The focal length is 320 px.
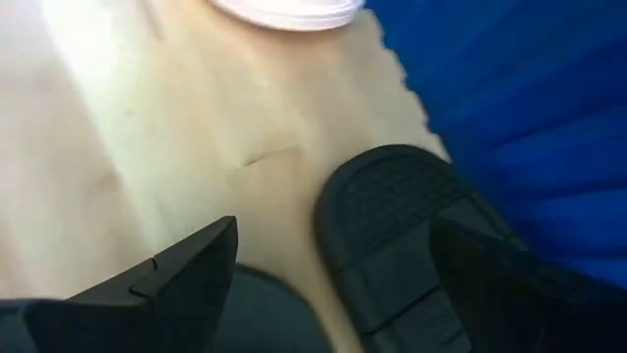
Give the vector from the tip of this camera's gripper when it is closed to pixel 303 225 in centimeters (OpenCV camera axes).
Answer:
(-1.6, 0.7, 5.7)

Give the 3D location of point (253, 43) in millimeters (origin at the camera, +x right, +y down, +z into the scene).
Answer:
(-34, -74, 181)

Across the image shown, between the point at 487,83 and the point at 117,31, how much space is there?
7.37 inches

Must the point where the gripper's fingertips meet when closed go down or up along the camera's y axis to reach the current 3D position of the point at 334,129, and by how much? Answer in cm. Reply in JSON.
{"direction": "up", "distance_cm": 4.4}

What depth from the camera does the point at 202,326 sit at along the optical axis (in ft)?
0.26

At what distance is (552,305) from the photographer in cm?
6.1

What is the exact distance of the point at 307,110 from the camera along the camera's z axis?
0.18m

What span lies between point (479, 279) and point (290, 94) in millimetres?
135

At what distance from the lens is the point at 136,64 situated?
159 mm

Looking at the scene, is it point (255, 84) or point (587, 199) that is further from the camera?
point (255, 84)

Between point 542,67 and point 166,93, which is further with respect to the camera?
point 166,93

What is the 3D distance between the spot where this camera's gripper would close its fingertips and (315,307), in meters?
0.07

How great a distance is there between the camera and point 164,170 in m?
0.15

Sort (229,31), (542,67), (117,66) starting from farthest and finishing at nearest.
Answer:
(229,31)
(117,66)
(542,67)

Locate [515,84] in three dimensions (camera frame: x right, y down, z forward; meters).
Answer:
(0.093, -0.041, 0.146)

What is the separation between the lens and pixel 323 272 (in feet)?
0.54

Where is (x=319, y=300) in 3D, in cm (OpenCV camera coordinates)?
(0.3, 6.3, 15.9)

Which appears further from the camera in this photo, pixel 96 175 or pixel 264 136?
pixel 264 136

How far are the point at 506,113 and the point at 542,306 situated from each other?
118 mm

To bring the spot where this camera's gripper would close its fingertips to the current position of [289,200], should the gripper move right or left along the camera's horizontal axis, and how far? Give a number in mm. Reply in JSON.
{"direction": "left", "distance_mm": 23}

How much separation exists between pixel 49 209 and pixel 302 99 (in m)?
0.13

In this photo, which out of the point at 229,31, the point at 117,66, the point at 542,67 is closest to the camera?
the point at 542,67

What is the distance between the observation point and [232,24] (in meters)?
0.18

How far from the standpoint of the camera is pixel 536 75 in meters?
0.14

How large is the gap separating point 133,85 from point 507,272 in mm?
170

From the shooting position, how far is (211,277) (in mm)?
82

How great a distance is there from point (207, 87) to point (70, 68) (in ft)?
0.20
